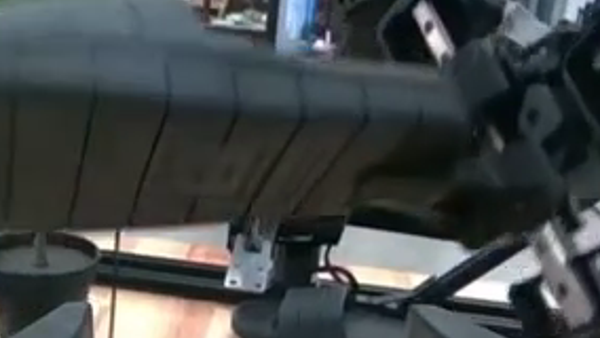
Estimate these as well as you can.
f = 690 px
- measured depth of the surface at (203, 269): 76.9 cm
- depth of the surface at (571, 296): 29.9 cm
- the surface at (324, 263) depth estimate: 83.2 cm
- distance camera to the surface at (484, 83): 28.8 cm
- depth excess of the surface at (263, 269) over the surface at (522, 85): 48.1 cm
